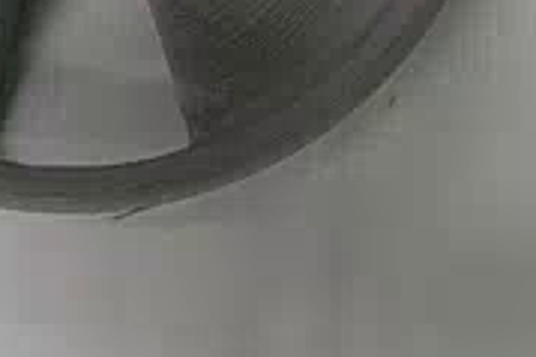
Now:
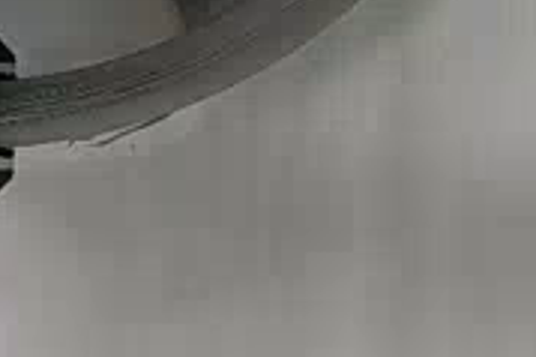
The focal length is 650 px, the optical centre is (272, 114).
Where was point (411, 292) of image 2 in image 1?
[339, 337]
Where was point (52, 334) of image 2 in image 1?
[62, 344]
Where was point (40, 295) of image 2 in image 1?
[56, 313]
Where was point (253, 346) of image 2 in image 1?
out of view
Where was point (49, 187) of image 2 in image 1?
[70, 232]
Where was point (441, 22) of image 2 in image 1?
[379, 131]
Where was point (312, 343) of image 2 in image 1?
out of view
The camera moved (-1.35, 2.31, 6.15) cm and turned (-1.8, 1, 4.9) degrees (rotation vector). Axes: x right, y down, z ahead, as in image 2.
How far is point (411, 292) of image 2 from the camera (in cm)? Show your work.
Match in image 1: (339, 337)
Lens distortion: small
Without the rotation = (339, 337) rotated by (1.8, -1, -4.9) degrees = (345, 308)
Shift in x = 345 − 411 = -66 px
Pixels from centre = 345 − 272 = 73 px
Depth = (focal length × move right − pixels from centre × move ahead) ÷ shift = (650 × (-1.35) − 73 × 6.15) ÷ (-66) = (-877.5 − 448.95) ÷ (-66) = -1326.45 ÷ (-66) = 20.1 cm
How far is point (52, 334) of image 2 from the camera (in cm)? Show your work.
Match in image 1: (62, 344)
Lens distortion: small
Without the rotation = (62, 344) rotated by (1.8, -1, -4.9) degrees = (71, 340)
Shift in x = 71 − 52 = 19 px
Pixels from centre = 71 − 272 = -201 px
Depth = (focal length × move right − pixels from centre × move ahead) ÷ shift = (650 × (-1.35) − (-201) × 6.15) ÷ 19 = (-877.5 − (-1236.15)) ÷ 19 = 358.65 ÷ 19 = 18.9 cm
